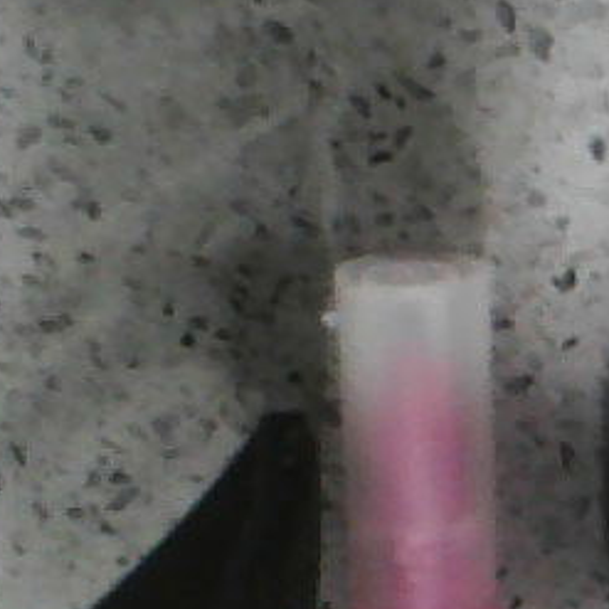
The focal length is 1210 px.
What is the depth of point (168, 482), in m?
0.130
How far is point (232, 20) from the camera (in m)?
0.120
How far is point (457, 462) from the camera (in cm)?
11.7
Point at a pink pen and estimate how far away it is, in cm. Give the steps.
Pixel: (412, 314)
Endpoints: (349, 529), (494, 524)
Size in pixels = sqrt((494 - 349)^2 + (529 - 524)^2) = 145 px
Actual size ≈ 1.4 cm
Distance = focal length * actual size / size in pixels = 1210 * 1.4 / 145 = 11.7 cm
